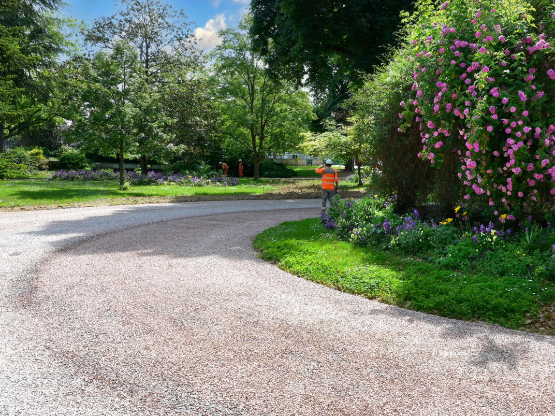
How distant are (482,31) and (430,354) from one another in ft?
16.1

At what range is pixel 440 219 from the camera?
27.2 feet

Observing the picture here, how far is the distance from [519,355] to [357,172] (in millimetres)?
24555

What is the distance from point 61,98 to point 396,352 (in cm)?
2402

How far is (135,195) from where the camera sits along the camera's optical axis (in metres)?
17.4

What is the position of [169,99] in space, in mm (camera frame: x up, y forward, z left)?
(6725, 27011, 6705)

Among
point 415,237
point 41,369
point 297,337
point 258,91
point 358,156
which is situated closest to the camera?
point 41,369

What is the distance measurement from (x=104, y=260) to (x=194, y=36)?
24388 millimetres

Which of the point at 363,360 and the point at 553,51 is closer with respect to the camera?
the point at 363,360

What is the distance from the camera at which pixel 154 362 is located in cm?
350

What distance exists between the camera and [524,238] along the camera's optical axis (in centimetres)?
634

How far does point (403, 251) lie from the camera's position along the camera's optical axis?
22.7 feet

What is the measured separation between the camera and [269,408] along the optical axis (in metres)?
2.86

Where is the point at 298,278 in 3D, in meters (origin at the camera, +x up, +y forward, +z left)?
(-1.00, 6.11, -0.29)

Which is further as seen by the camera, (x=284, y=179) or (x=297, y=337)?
(x=284, y=179)

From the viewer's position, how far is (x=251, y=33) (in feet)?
62.4

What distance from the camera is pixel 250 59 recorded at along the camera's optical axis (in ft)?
85.2

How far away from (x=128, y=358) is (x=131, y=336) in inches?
18.1

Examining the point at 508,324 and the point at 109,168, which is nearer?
the point at 508,324

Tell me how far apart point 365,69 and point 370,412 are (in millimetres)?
15639

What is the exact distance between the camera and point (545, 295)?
15.7 ft

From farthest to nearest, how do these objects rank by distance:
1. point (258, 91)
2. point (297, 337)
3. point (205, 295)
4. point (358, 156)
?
point (258, 91) → point (358, 156) → point (205, 295) → point (297, 337)

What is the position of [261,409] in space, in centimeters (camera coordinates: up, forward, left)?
(-133, 285, 11)
